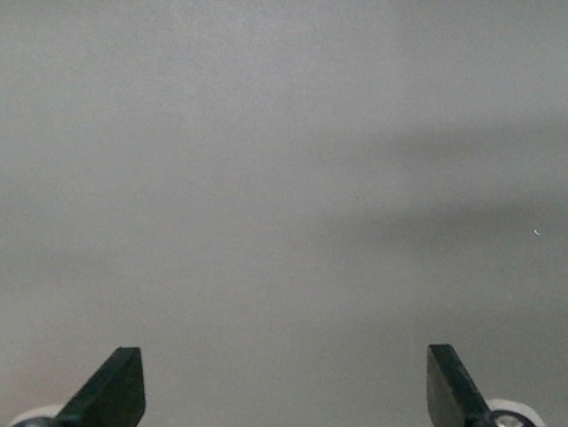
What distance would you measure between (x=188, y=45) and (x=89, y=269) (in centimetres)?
27.7

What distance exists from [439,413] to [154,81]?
44.4 cm

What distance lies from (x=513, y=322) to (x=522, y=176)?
0.548 feet

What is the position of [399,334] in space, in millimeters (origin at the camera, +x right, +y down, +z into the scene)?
(131, 137, 550)

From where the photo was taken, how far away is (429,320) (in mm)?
541

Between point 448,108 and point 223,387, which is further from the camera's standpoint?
point 223,387

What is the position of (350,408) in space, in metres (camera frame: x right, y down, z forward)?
(0.080, 0.234, 0.589)

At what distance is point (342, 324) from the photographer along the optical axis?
0.555 meters

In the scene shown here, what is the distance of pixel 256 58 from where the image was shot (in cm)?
47.6

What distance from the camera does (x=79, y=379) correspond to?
2.041 ft

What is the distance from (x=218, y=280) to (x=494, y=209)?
1.015 feet

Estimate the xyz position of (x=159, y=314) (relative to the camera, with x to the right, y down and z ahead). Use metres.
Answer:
(-0.143, 0.117, 0.579)

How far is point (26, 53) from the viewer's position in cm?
50.2

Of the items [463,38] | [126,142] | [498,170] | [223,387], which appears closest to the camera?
[463,38]

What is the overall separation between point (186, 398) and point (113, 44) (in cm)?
41.7

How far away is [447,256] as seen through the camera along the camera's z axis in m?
0.515

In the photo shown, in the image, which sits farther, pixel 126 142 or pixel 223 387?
pixel 223 387

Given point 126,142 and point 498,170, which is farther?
point 126,142

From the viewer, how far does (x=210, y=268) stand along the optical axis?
1.813 feet

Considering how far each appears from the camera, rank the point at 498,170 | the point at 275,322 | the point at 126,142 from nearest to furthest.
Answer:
the point at 498,170 < the point at 126,142 < the point at 275,322

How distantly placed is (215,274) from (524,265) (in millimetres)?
339

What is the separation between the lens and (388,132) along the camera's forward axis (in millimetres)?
482

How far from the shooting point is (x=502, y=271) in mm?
512
